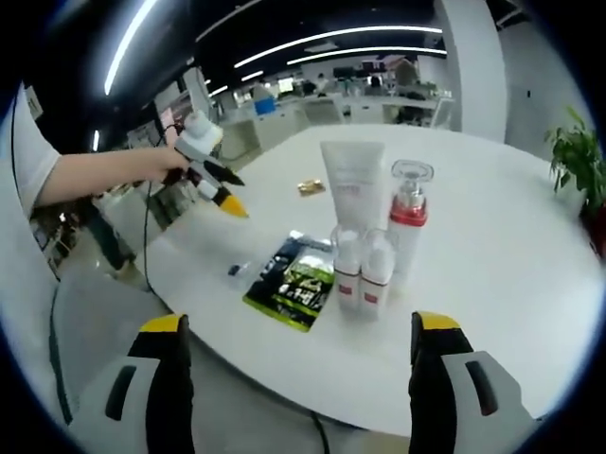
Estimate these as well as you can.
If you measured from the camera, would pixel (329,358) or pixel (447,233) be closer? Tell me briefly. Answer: Of pixel (329,358) and pixel (447,233), the one in front from the camera's view is pixel (329,358).
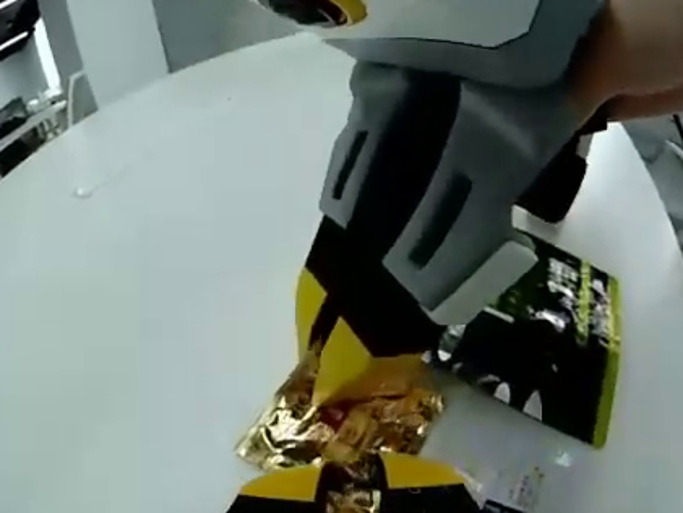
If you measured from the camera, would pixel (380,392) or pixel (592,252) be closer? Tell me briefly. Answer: Of pixel (380,392) and pixel (592,252), the one in front from the camera's view is pixel (380,392).
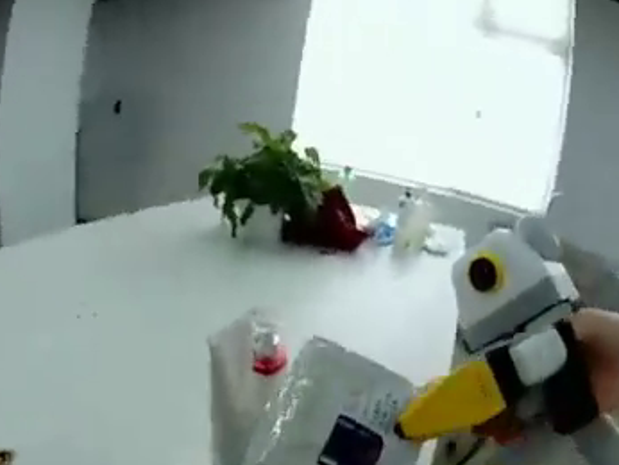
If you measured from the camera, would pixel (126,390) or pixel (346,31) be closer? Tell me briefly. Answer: Of pixel (126,390) and pixel (346,31), the one in front from the camera's view is pixel (126,390).
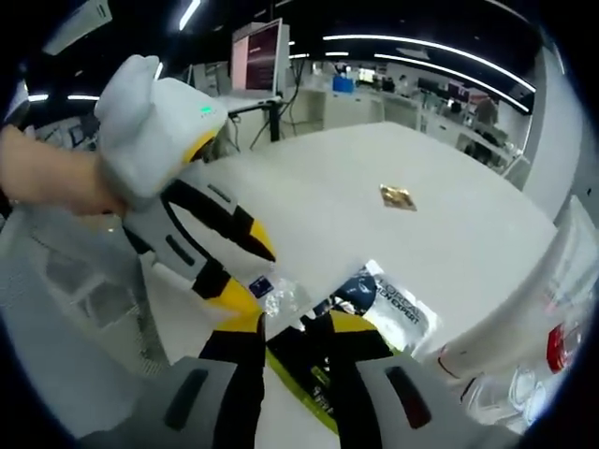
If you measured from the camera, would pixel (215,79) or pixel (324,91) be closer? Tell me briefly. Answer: Of pixel (215,79) and pixel (324,91), the one in front from the camera's view is pixel (324,91).
